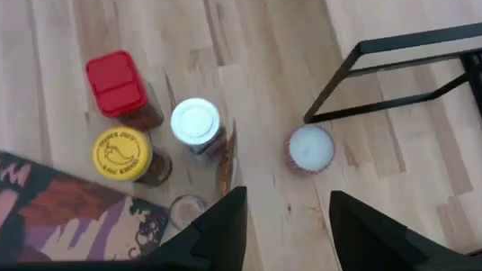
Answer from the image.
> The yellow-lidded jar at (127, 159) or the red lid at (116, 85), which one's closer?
The yellow-lidded jar sits closer.
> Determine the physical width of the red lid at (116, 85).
I'd estimate 4.7 centimeters.
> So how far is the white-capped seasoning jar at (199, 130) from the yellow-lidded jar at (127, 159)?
Around 6.7 centimeters, point to point.
